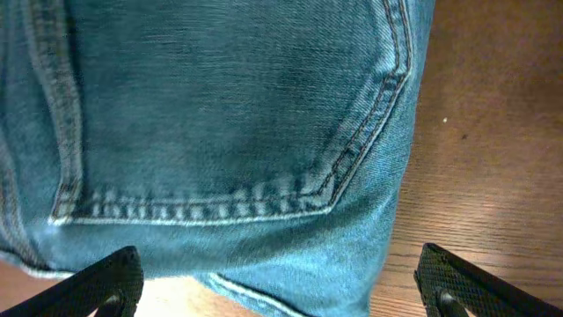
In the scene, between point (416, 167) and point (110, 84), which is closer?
point (110, 84)

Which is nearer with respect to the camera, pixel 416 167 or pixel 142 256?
pixel 142 256

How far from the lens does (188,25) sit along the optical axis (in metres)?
0.111

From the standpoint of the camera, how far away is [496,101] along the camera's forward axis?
14.0 cm

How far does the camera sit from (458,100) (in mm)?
143

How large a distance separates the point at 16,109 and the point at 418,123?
0.631ft

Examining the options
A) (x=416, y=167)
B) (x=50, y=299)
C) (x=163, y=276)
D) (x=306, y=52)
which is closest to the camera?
(x=50, y=299)

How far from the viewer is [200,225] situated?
12.0cm

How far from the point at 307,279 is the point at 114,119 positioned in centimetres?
10.8

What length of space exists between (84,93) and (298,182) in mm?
99

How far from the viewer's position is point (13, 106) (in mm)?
127

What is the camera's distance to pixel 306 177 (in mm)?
115

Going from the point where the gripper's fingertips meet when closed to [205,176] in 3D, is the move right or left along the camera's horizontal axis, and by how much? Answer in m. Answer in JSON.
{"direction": "left", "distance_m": 0.030}

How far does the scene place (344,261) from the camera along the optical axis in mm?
119

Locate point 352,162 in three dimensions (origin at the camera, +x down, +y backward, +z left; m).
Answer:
(0.001, -0.115, -0.028)

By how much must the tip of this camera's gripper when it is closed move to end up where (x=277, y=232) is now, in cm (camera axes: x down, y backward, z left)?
(-0.4, -2.2, 0.1)

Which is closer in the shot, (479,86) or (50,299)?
(50,299)

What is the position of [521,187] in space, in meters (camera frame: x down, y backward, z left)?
(0.014, -0.145, -0.123)

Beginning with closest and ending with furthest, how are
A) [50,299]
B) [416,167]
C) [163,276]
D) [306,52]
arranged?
1. [50,299]
2. [306,52]
3. [163,276]
4. [416,167]

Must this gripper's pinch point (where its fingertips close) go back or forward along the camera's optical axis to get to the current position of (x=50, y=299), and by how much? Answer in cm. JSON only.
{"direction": "back", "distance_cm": 3.4}

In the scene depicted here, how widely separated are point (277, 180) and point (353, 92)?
0.045 meters

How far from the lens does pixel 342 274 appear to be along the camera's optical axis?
121 millimetres

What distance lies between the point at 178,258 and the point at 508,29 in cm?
18.4

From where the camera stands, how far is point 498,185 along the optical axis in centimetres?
14.7

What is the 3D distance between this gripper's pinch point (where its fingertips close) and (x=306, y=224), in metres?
0.025

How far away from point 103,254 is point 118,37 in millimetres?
99

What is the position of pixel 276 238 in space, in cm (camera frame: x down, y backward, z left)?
(3.2, -11.7, 0.2)
